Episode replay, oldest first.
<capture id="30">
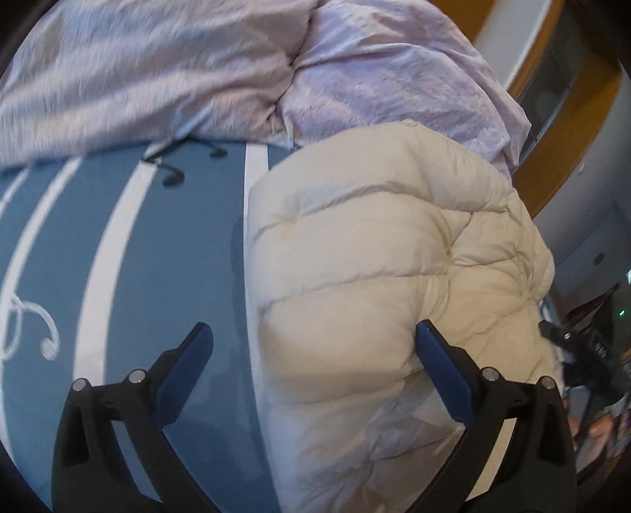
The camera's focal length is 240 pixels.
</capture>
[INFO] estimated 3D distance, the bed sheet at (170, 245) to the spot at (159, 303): 51 millimetres
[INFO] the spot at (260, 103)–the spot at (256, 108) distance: 11 millimetres
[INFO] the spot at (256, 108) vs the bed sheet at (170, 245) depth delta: 88 millimetres
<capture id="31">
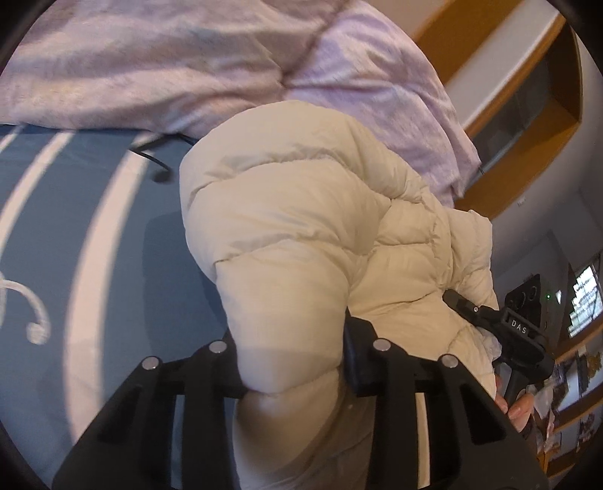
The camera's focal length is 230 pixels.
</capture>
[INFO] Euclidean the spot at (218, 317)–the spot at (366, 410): 125 millimetres
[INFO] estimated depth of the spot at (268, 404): 71 millimetres
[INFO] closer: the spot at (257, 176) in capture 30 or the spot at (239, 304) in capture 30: the spot at (239, 304) in capture 30
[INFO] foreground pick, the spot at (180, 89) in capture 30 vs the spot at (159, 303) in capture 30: the spot at (159, 303) in capture 30
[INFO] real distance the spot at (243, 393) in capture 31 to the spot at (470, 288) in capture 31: 239 millimetres
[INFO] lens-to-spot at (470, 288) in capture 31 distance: 196 millimetres
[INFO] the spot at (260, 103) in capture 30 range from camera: 258 millimetres
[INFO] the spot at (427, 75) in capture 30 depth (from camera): 236 millimetres
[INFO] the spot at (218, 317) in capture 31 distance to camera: 165 millimetres
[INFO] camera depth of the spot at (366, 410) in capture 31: 86 millimetres
